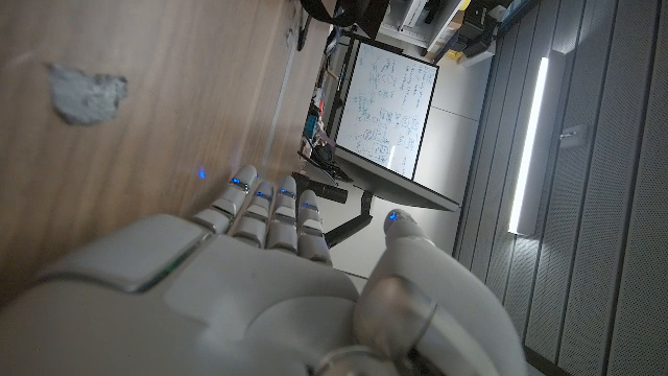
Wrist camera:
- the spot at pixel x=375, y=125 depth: 2083 millimeters
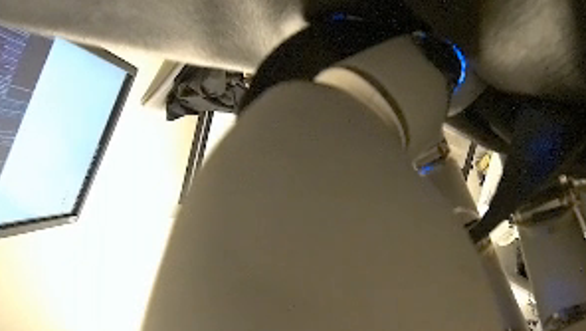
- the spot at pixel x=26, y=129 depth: 927 millimeters
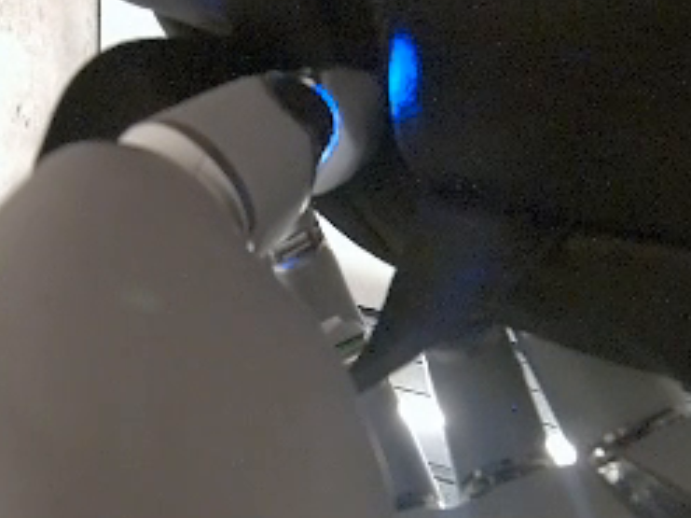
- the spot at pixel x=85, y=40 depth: 2129 millimeters
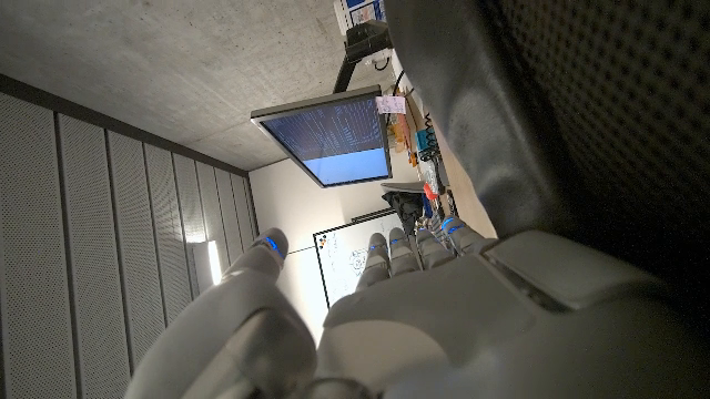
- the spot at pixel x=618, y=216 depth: 75 millimeters
